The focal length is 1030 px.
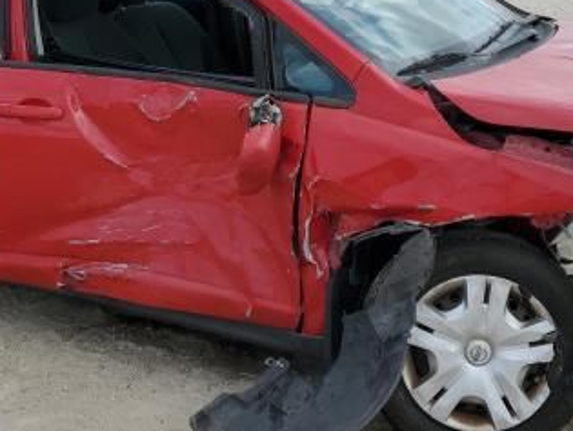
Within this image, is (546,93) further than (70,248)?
No

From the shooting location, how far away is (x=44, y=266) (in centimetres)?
384

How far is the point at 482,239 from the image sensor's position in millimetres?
3165

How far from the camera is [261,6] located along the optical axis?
131 inches

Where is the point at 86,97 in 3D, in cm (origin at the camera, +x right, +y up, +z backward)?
(-70, 42, -360)

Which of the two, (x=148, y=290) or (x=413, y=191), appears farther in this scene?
(x=148, y=290)

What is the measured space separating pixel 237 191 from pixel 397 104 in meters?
0.61

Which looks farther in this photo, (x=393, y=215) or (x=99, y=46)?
(x=99, y=46)

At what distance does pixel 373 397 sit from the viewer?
3127 millimetres

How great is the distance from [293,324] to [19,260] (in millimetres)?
1164

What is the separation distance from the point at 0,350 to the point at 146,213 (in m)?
1.00

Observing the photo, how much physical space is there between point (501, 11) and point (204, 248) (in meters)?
1.75

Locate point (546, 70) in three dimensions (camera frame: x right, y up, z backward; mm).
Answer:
(864, 484, -3414)

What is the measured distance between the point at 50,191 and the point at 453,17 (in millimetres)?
1674

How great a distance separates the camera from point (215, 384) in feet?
12.5

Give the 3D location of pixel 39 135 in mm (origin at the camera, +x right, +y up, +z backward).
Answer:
(-884, 286, -3664)

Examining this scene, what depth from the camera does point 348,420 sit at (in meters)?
3.13

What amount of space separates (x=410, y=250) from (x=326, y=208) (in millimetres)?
286

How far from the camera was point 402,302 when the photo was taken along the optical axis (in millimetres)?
3181

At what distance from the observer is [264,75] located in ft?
10.9

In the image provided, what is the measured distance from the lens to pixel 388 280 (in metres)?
3.20
